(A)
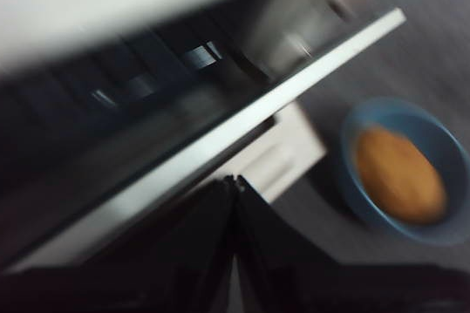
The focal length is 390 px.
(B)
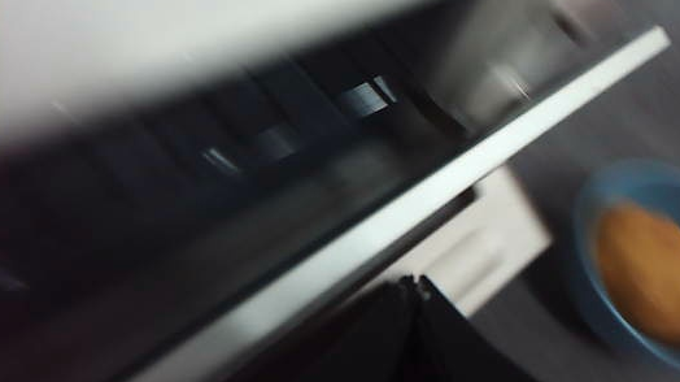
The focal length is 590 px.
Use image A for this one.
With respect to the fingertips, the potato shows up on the right side of the frame.
